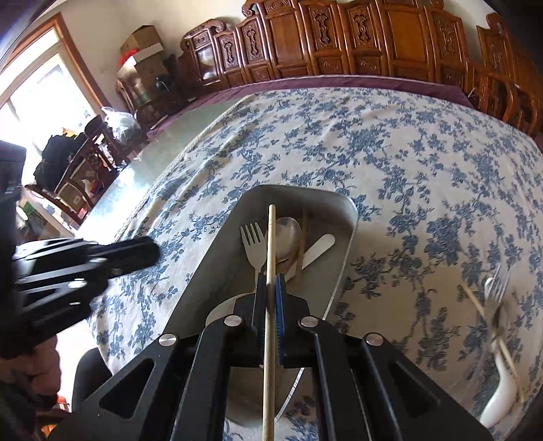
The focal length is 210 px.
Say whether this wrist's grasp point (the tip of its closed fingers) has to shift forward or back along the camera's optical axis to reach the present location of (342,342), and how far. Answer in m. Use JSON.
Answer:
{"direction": "back", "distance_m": 0.064}

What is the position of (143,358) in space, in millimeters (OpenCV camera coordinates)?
(-44, 45, 52)

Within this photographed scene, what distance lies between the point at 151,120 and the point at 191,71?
1.816 feet

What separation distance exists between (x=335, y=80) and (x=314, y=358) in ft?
3.659

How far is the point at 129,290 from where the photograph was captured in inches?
10.47

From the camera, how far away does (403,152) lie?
25.9 centimetres

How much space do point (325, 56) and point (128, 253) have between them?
4.236 ft

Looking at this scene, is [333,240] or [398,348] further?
[333,240]

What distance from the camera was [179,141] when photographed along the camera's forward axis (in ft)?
1.853

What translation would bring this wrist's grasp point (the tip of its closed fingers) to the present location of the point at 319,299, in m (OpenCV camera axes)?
(0.045, 0.029, 0.055)

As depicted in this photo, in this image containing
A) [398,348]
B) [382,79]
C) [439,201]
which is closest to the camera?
[398,348]

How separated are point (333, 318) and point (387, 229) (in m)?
0.111

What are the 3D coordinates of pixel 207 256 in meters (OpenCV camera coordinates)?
(-0.059, 0.025, 0.189)

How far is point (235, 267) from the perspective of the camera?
0.226 m

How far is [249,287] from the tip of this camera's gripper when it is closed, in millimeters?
91

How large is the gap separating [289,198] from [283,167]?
0.116 m

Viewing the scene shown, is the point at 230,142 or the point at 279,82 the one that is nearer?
the point at 230,142

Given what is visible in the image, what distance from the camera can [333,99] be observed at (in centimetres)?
42.2

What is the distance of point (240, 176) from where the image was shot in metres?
0.335

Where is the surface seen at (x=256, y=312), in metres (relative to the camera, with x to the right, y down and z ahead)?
(-0.006, 0.037, 0.087)

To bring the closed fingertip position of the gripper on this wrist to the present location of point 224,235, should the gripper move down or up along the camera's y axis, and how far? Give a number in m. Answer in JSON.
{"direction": "up", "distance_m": 0.030}

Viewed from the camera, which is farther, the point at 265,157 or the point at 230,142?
the point at 230,142

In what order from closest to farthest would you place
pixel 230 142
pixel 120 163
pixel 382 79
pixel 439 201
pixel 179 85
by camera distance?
1. pixel 439 201
2. pixel 230 142
3. pixel 382 79
4. pixel 120 163
5. pixel 179 85

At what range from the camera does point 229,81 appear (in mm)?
1258

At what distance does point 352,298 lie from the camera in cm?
17.6

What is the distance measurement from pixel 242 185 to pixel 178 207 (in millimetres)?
124

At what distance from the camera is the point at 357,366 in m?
0.063
